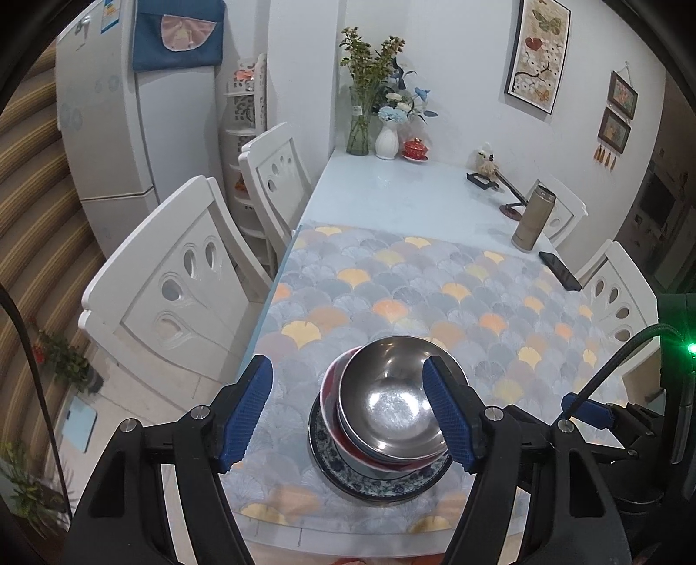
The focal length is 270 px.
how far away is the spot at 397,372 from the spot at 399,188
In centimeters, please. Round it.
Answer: Roughly 67 centimeters.
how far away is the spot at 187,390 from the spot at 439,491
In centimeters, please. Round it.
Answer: Roughly 38 centimeters.
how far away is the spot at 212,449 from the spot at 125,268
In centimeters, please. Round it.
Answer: Roughly 31 centimeters.
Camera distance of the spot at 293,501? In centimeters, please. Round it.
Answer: Depth: 22 centimeters.
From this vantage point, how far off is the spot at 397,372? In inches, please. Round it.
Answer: I'd say 10 inches.
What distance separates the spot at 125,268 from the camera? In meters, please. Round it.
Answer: Roughly 0.25 meters.
